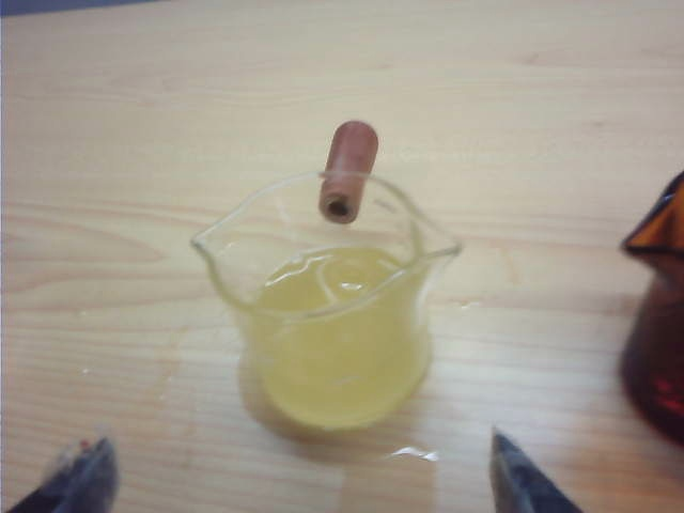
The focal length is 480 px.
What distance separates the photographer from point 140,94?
35.9 centimetres

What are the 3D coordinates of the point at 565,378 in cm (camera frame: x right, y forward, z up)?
(6.8, 15.2, -3.9)

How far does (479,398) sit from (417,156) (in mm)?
138

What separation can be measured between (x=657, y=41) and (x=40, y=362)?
37.4cm

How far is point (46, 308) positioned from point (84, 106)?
21.0 centimetres

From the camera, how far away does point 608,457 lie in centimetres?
13.3

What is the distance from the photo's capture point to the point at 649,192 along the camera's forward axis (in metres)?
0.206

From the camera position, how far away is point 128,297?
0.206 m

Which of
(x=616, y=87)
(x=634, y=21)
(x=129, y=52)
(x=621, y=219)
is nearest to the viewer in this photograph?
(x=621, y=219)

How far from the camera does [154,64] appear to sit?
1.306 feet

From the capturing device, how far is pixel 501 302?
0.176 meters

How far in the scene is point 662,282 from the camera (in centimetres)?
11.6

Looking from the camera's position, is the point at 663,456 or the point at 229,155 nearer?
the point at 663,456

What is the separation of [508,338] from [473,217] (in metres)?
0.064

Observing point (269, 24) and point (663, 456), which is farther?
point (269, 24)

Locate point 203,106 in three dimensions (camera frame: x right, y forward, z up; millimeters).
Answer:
(-98, 330, 100)

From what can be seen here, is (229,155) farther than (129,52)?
No

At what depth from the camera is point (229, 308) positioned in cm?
19.2

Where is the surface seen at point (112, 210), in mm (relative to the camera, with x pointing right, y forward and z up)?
(-123, 256, 24)

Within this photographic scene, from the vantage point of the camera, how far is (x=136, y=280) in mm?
213

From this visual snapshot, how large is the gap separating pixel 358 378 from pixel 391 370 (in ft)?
0.038

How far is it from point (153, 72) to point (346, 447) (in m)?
0.350

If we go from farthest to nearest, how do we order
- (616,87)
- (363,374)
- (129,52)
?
(129,52), (616,87), (363,374)
